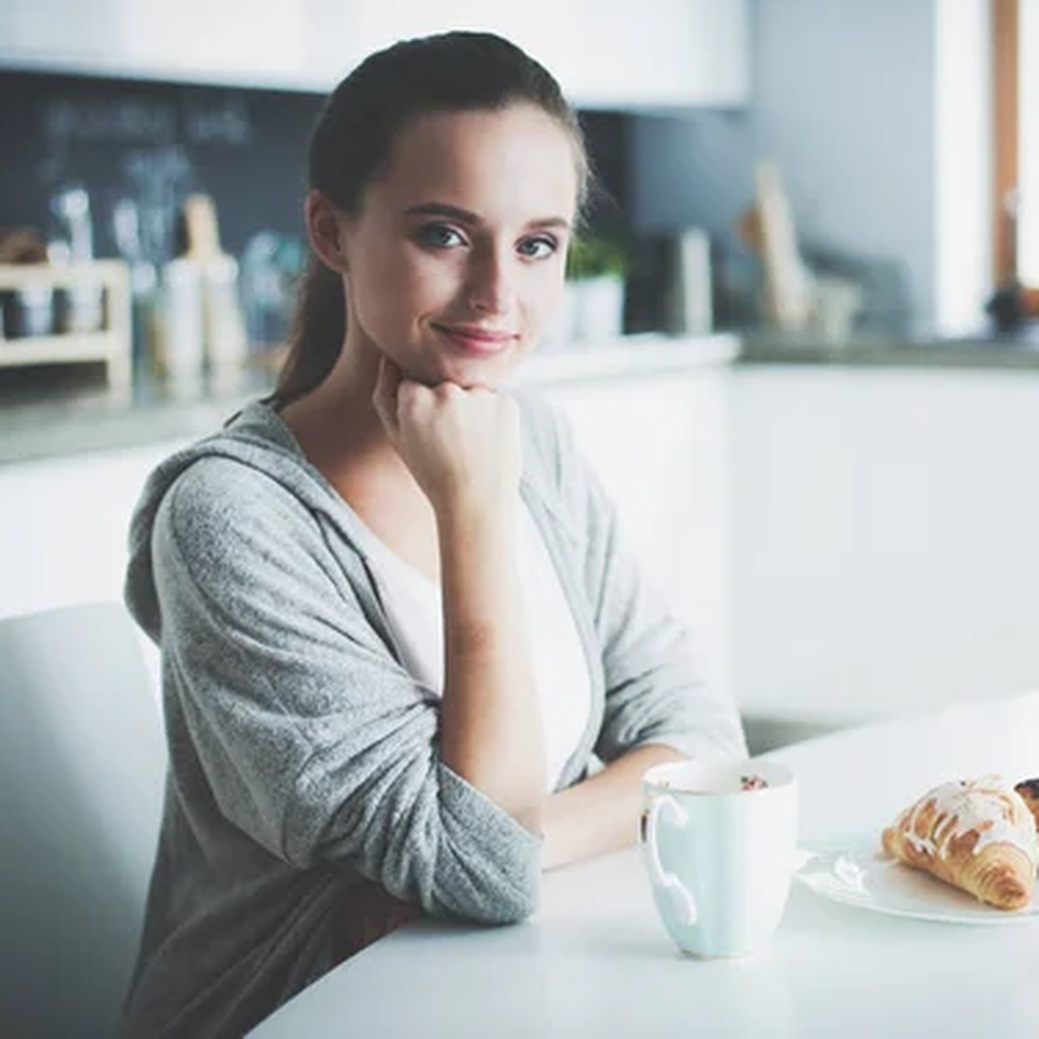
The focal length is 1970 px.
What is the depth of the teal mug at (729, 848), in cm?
104.3
